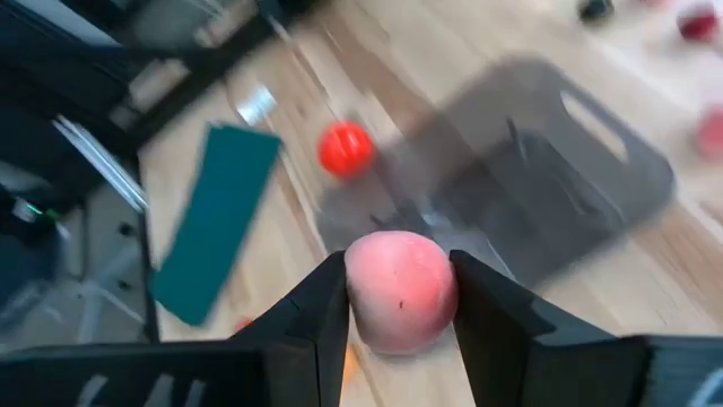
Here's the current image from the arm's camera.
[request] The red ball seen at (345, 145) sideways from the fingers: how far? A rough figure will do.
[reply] left by 34 mm
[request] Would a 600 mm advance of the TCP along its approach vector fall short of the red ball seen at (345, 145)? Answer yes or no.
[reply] no
